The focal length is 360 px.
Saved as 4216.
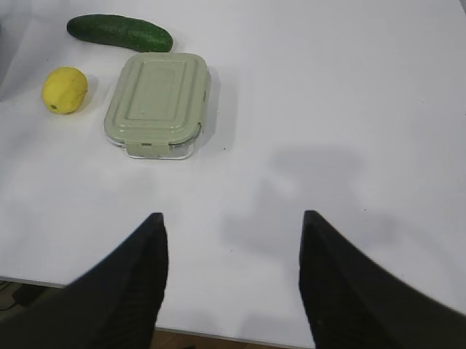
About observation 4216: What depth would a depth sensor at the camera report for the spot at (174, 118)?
About 37.3 centimetres.
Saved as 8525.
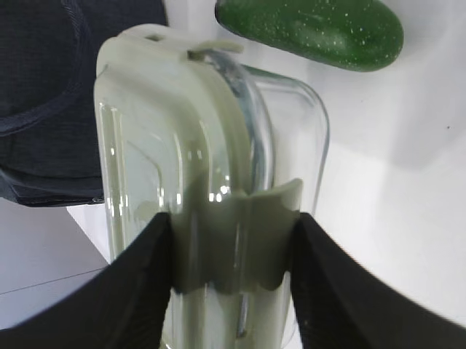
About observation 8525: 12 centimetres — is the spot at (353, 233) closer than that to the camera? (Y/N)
N.
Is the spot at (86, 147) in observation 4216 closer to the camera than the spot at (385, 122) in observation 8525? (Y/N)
N.
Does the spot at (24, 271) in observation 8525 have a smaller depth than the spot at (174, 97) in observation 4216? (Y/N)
N.
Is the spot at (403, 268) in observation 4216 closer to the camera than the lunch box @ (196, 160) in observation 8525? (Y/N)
N.
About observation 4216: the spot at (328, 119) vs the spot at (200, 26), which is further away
The spot at (200, 26).
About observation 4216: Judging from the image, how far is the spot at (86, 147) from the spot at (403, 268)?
About 36.8 centimetres.
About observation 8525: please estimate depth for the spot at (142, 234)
About 10.0 centimetres.
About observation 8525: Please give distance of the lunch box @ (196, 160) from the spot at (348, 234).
About 18.6 centimetres.
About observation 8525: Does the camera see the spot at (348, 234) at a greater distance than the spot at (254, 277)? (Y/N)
Y.
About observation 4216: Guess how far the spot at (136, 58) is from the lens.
About 42.6 centimetres.
